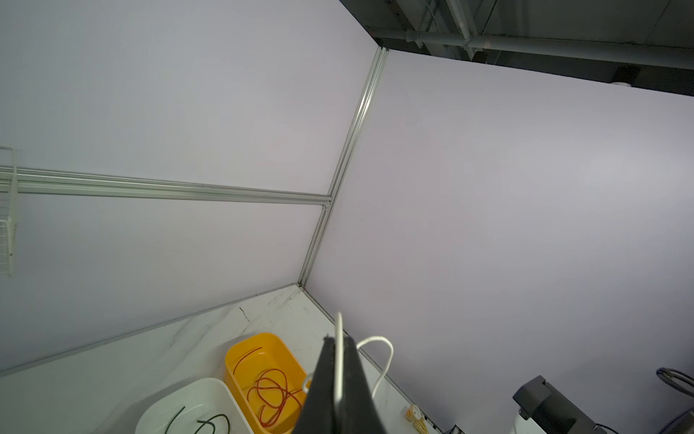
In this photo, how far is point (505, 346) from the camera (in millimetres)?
666

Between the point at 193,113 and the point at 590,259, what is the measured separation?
0.953 m

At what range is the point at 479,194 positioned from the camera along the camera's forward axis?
695mm

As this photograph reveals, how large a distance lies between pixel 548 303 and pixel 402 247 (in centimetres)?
39.7

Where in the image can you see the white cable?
[339,357]

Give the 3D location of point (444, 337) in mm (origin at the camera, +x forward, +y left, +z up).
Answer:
(761, -325, -361)

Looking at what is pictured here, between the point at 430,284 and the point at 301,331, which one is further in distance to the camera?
the point at 301,331

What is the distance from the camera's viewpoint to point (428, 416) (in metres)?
0.797

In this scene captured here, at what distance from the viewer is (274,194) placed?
0.794 metres

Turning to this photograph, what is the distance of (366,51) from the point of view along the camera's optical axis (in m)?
0.834

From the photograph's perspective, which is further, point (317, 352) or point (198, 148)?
point (317, 352)

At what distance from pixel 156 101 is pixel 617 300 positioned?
1052 mm

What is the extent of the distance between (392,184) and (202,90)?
0.607m

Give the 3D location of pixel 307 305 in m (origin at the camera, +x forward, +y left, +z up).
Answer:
(0.983, 0.134, -0.346)

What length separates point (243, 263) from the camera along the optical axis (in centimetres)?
83.9

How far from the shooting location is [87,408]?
47.9cm

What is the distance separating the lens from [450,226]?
0.744 metres

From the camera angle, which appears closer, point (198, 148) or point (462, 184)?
point (198, 148)
